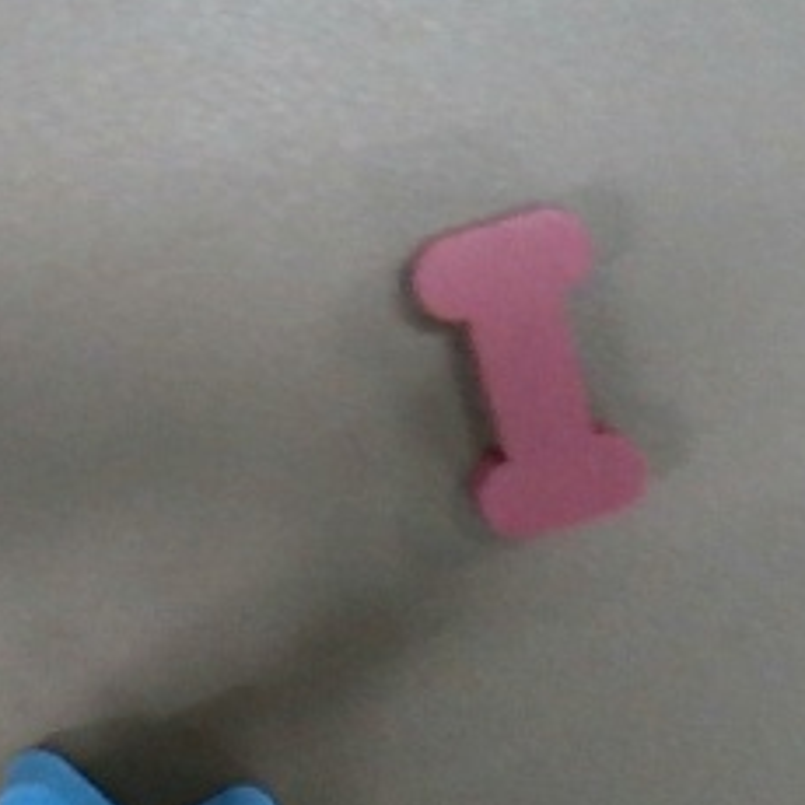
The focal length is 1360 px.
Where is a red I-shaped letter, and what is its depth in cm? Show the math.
Position in the image: (498, 278)
Endpoints: (489, 221), (567, 526)
Size in the image = sqrt((567 - 489)**2 + (526 - 221)**2) = 315 px
Physical size ~ 3.2 cm
Distance from the camera = focal length * physical size / size in the image = 1360 * 3.2 / 315 = 13.8 cm
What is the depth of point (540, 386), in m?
0.133
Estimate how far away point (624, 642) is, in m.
0.145
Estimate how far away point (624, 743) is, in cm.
14.7
